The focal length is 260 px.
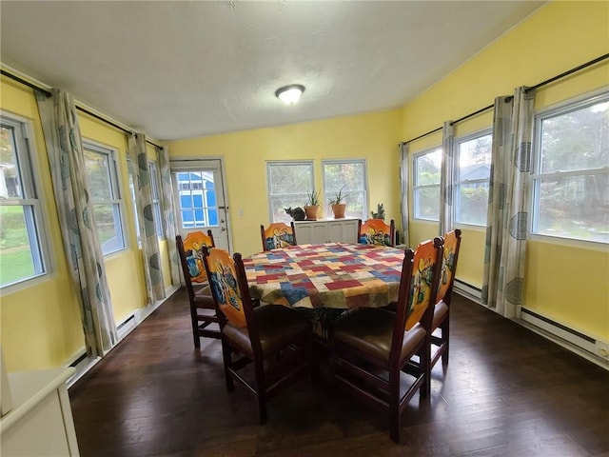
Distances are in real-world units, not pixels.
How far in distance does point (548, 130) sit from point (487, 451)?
8.01ft

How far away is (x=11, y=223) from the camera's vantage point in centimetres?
166

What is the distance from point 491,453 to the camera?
123 cm

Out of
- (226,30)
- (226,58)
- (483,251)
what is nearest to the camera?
(226,30)

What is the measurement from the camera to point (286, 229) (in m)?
3.01

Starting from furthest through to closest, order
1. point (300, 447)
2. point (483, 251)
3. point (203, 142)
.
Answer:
1. point (203, 142)
2. point (483, 251)
3. point (300, 447)

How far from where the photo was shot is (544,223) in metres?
2.25

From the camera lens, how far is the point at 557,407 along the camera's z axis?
4.78 ft

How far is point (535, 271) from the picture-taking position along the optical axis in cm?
229

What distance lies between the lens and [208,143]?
12.8 feet

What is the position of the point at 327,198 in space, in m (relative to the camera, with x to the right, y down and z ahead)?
(0.39, -0.50, 4.30)

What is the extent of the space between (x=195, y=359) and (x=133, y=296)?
1.29m

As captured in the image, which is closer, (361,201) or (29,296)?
(29,296)

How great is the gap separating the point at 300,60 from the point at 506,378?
2.79 metres

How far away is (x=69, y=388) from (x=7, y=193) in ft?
4.49

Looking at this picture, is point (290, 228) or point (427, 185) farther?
point (427, 185)

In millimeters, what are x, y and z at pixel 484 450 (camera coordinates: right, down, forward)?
(869, 1071, 1244)

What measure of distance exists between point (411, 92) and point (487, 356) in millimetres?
3351

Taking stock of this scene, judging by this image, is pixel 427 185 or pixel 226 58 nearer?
pixel 226 58

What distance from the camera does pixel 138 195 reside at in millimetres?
3070

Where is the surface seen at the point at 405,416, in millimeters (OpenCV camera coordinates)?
(570, 1057, 1451)

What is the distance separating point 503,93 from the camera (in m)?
2.49

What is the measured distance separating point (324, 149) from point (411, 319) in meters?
3.37
